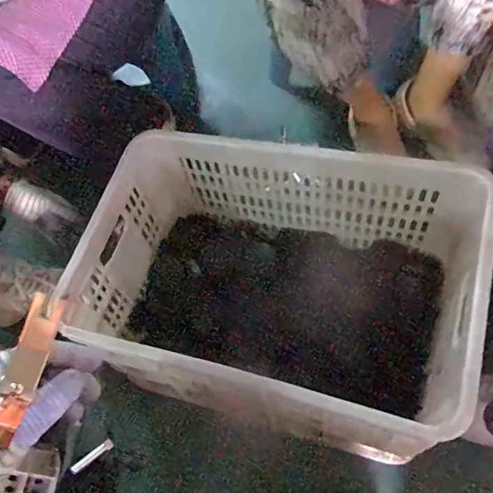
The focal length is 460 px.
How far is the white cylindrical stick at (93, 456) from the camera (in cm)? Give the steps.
Edge pixels: (70, 473), (112, 441)
Real span ≈ 9.0 cm
Span in pixels = sqrt((112 - 70)^2 + (473 - 441)^2) = 53 px
Distance = focal length * real span / span in pixels = 460 * 9.0 / 53 = 78.1 cm
